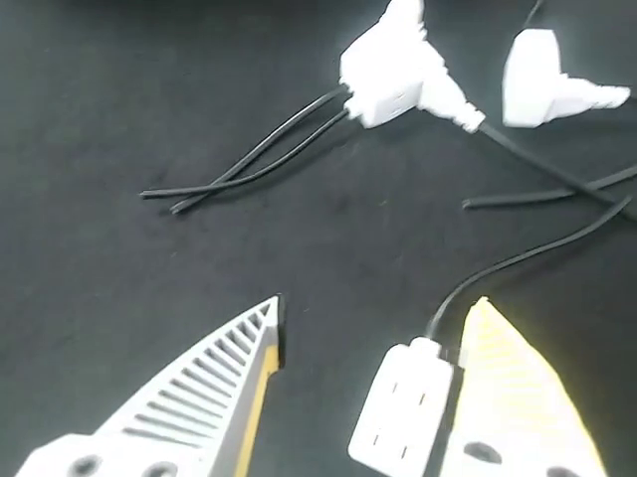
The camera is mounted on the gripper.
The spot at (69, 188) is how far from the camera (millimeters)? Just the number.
258
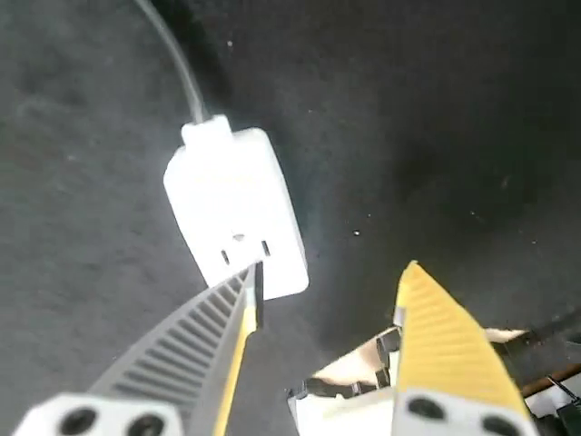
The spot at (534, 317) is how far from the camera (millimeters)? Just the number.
185
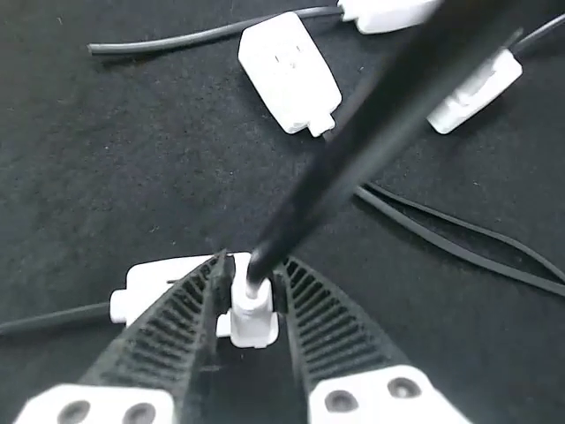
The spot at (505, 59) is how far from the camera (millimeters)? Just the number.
184
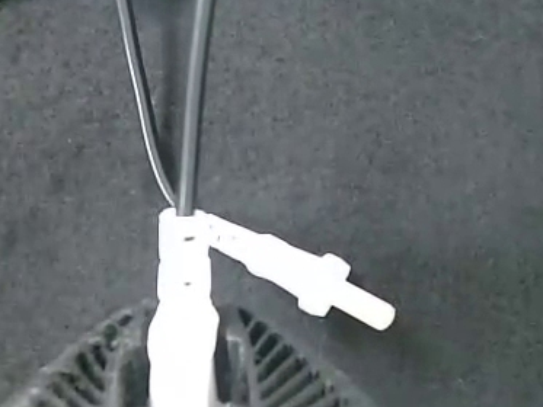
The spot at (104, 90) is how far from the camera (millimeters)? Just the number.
182
